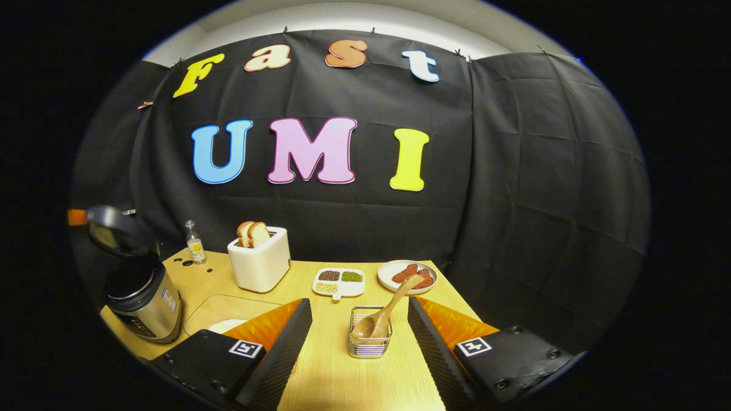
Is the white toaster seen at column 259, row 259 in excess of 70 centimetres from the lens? no
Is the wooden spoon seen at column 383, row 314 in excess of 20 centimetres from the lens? yes
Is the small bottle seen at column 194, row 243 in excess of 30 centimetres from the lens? yes
